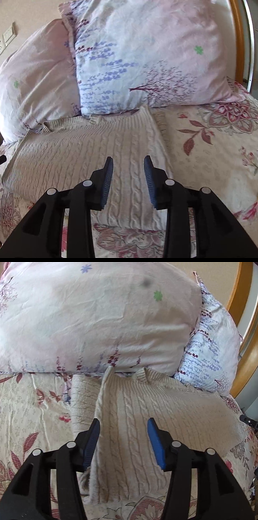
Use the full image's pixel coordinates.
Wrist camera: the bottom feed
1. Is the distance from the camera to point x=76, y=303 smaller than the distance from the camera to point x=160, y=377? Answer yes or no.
Yes.
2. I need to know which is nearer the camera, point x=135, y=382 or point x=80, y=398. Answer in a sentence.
In this photo, of point x=135, y=382 and point x=80, y=398, the one closer to the camera is point x=80, y=398.
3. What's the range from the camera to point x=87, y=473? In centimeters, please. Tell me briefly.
Point x=87, y=473 has a depth from the camera of 10.7 centimetres.
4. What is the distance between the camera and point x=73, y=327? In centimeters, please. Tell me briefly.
The z-distance from the camera to point x=73, y=327 is 15.5 centimetres.
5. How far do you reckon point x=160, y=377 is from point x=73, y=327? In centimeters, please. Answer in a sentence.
In the real scene, point x=160, y=377 and point x=73, y=327 are separated by 24.4 centimetres, point to point.
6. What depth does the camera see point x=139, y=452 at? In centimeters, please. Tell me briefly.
From the lens, point x=139, y=452 is about 15.2 centimetres away.
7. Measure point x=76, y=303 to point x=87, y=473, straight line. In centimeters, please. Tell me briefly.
The distance from point x=76, y=303 to point x=87, y=473 is 22.6 centimetres.
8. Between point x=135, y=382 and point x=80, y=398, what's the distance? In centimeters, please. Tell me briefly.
As the crow flies, point x=135, y=382 to point x=80, y=398 is 13.8 centimetres.
